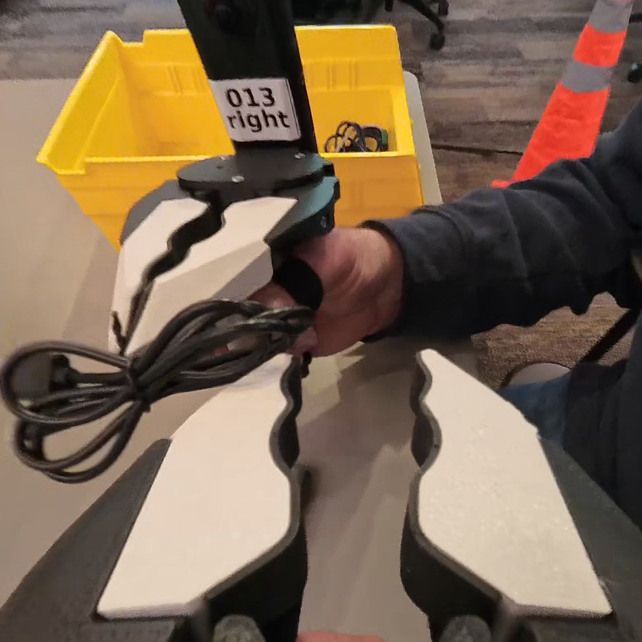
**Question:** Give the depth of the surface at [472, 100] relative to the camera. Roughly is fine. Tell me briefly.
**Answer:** The surface at [472, 100] has a depth from the camera of 202 centimetres.

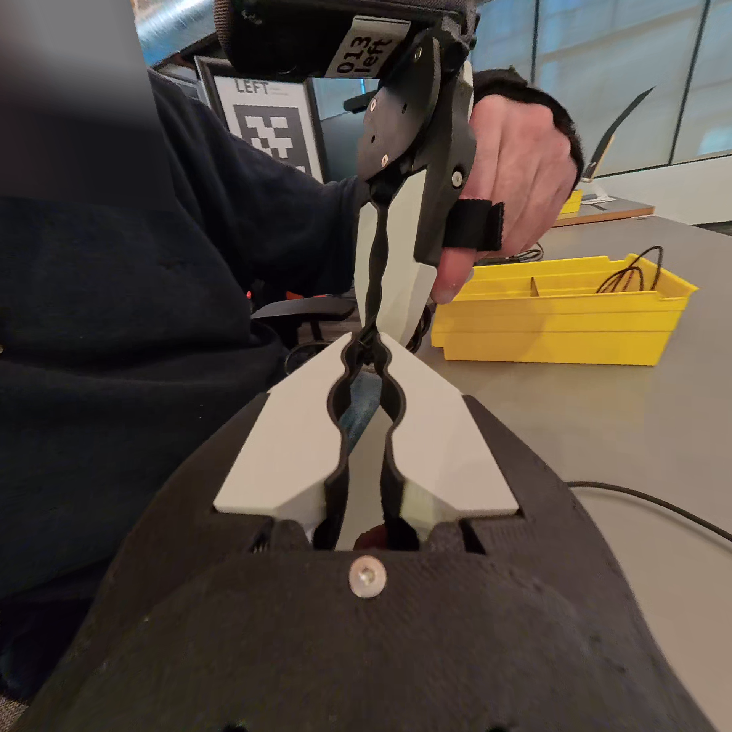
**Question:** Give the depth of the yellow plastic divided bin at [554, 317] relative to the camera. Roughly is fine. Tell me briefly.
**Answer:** The yellow plastic divided bin at [554, 317] has a depth from the camera of 40 centimetres.

